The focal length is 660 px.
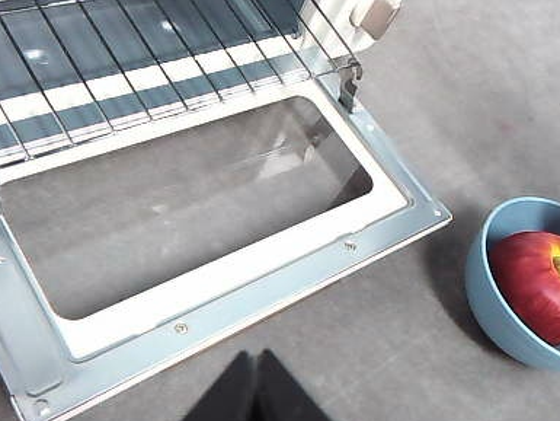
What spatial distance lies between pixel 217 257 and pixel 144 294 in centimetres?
8.2

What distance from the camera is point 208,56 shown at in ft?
1.405

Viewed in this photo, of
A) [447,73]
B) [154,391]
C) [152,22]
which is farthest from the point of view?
[447,73]

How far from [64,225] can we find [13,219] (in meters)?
0.029

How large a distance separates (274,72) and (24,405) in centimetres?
28.5

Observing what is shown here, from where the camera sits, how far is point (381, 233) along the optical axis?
41.6 cm

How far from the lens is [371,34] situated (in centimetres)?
49.4

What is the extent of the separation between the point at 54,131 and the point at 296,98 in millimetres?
204

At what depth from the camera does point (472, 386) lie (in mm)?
433

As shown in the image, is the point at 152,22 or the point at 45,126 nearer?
the point at 45,126

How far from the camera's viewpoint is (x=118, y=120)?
40.3 cm

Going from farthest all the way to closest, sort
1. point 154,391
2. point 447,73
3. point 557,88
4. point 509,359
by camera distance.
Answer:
point 557,88
point 447,73
point 509,359
point 154,391

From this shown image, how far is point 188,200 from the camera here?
0.434 m

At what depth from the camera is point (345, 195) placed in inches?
19.09

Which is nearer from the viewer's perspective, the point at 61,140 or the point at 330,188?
the point at 61,140

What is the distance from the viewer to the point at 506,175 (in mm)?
560

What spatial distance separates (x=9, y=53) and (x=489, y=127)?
395 mm

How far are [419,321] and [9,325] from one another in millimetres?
261

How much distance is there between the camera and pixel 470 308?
1.539 feet

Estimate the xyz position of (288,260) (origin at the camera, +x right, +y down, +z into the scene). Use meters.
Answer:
(0.005, 0.029, 0.383)

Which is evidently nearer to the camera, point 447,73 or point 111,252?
point 111,252

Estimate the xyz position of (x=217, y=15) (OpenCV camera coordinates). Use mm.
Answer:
(-49, -154, 520)

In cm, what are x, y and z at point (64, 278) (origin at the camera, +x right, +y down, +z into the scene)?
(-12.3, 3.9, 37.5)
